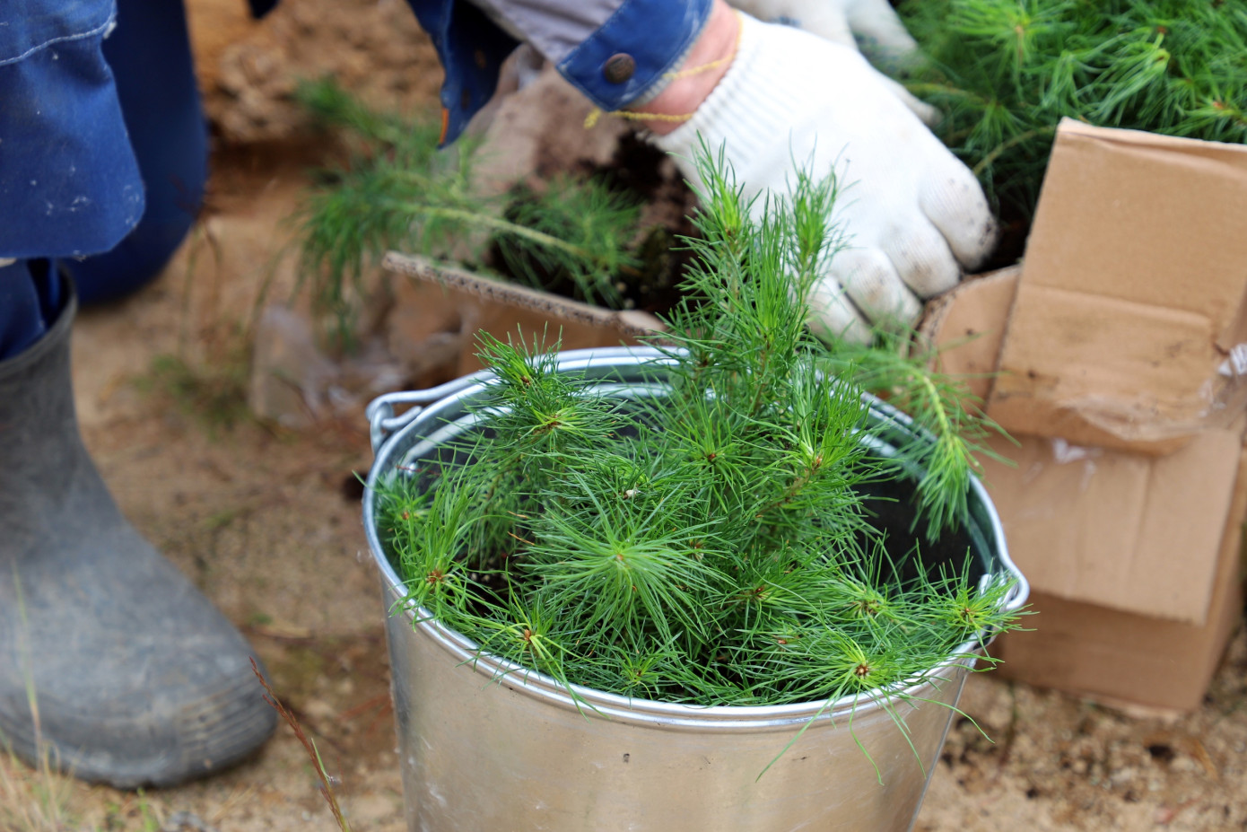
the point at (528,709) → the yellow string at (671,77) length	33.9 centimetres
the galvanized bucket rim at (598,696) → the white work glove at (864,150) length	34.8 centimetres
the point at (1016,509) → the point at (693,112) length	28.3 centimetres
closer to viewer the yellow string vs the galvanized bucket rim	the galvanized bucket rim
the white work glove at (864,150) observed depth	75.0 centimetres
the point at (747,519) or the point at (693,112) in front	the point at (747,519)
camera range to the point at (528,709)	56.2 centimetres
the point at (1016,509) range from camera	80.8 centimetres
